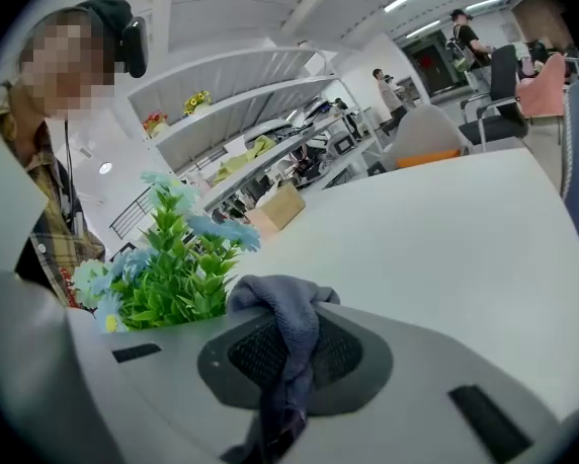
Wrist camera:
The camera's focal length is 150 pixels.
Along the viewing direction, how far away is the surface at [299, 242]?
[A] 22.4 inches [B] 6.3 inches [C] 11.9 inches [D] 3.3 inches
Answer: [C] 11.9 inches
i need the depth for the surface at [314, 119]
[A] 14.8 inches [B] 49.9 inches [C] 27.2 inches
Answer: [B] 49.9 inches
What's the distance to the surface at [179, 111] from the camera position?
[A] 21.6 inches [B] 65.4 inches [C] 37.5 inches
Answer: [C] 37.5 inches
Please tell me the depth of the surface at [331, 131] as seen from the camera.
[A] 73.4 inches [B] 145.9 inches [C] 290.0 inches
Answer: [A] 73.4 inches
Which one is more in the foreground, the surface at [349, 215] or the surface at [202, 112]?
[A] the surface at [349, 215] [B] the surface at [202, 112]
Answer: [A] the surface at [349, 215]
